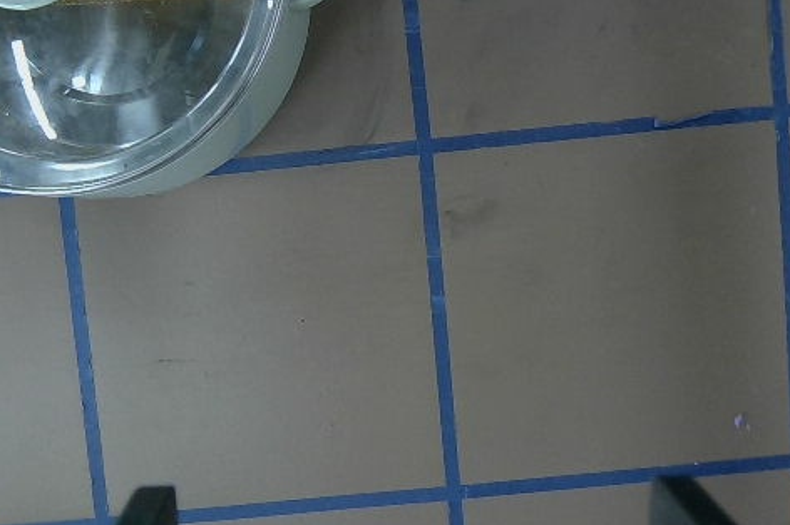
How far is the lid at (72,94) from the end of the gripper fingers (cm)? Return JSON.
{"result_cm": 33.5}
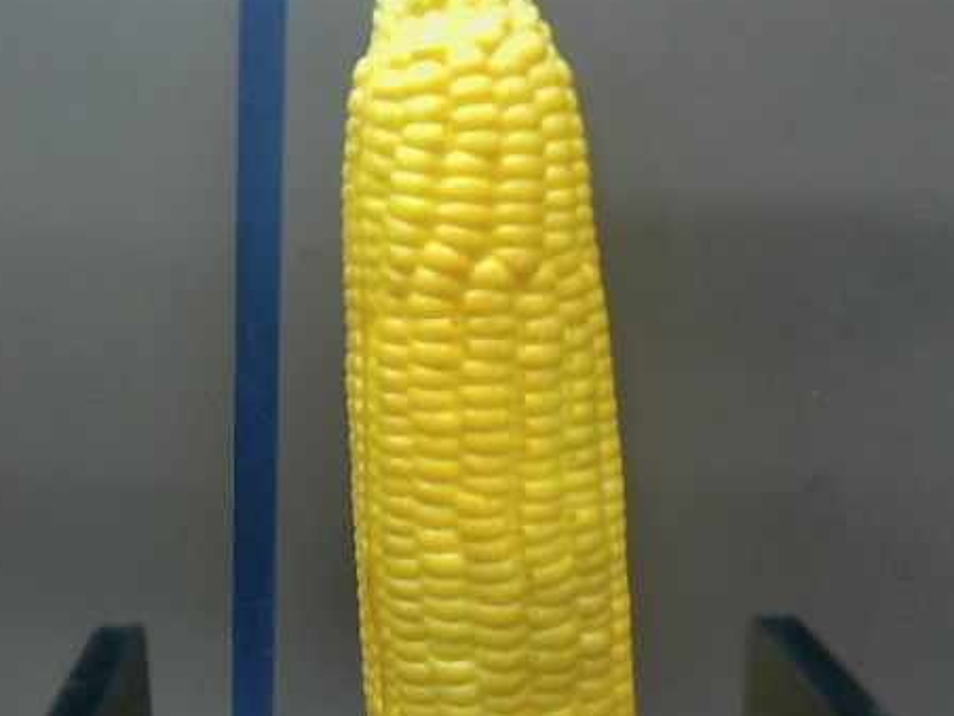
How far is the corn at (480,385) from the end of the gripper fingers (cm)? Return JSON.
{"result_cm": 4.4}
